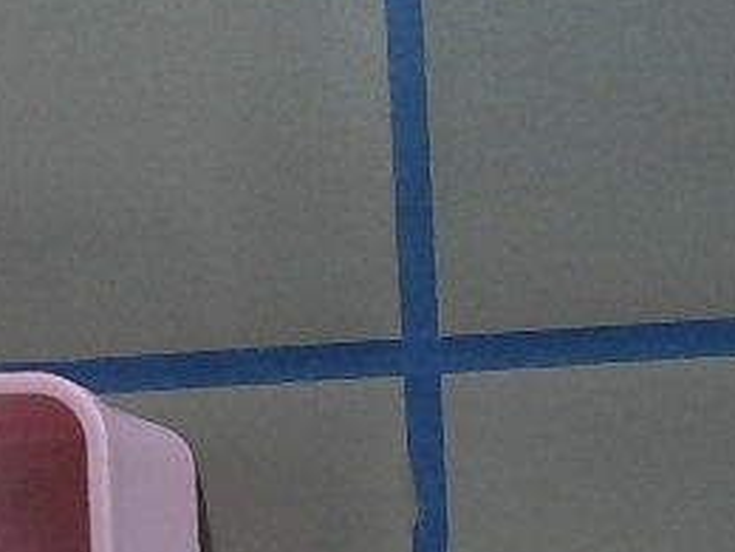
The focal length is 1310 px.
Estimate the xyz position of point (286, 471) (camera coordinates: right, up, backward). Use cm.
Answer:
(-2.2, -5.4, -36.0)

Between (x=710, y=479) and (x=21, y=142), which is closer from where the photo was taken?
(x=710, y=479)

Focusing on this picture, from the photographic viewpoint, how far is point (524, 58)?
0.367m

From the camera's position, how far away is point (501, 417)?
356 mm

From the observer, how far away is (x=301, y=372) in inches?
14.32

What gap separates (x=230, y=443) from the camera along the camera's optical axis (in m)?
0.363

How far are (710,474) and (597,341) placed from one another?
47 millimetres

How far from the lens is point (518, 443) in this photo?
0.354 meters

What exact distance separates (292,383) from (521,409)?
0.064 meters

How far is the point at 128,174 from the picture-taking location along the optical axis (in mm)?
376

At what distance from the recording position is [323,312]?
36.5cm

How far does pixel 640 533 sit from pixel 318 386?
9.7 centimetres

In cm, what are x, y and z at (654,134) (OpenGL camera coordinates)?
(7.9, 3.9, -36.0)

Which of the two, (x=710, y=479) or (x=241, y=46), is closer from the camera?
(x=710, y=479)

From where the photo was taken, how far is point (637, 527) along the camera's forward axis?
348mm

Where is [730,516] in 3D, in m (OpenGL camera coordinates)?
(0.098, -0.065, -0.345)

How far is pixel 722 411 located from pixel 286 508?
0.401 ft

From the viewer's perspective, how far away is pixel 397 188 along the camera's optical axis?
1.204 feet

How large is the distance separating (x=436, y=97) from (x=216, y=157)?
64mm

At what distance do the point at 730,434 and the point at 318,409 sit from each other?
11.3cm
